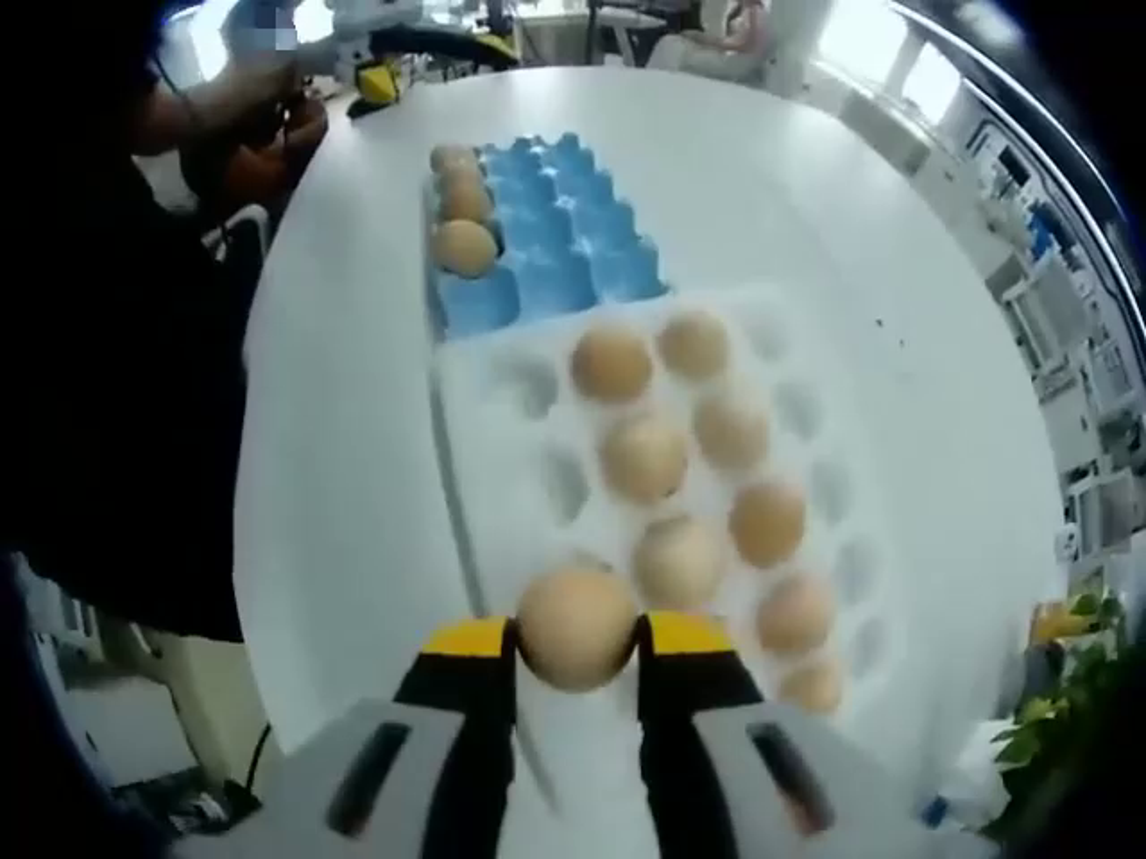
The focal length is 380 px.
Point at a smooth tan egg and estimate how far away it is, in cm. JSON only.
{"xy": [641, 448], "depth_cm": 17.0}
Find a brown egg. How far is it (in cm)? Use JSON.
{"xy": [765, 519], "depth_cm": 16.5}
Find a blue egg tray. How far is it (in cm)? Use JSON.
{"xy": [575, 255], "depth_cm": 21.9}
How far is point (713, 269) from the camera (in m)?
0.266
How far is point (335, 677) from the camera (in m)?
0.162
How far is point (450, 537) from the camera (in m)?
0.195
